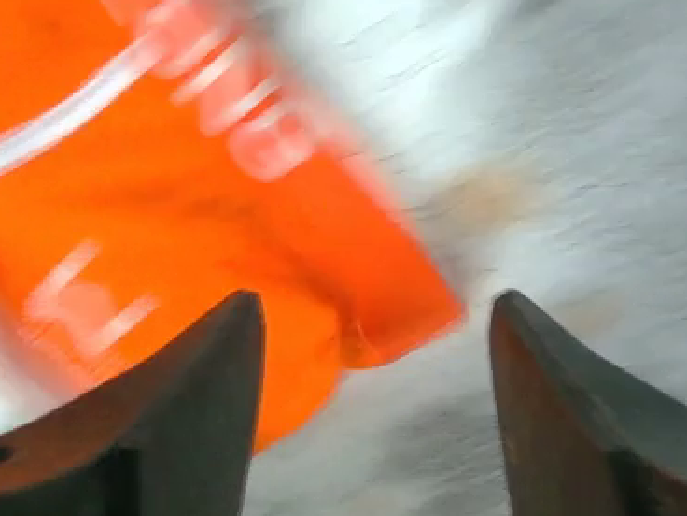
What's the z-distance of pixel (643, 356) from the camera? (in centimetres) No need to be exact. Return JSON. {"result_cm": 24}
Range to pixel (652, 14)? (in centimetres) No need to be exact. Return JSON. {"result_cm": 19}
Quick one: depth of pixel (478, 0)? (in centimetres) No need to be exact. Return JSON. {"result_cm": 21}
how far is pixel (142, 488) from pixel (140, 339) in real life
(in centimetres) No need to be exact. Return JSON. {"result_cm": 23}
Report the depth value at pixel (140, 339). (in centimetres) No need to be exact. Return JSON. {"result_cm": 31}
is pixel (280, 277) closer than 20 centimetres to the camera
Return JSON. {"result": false}
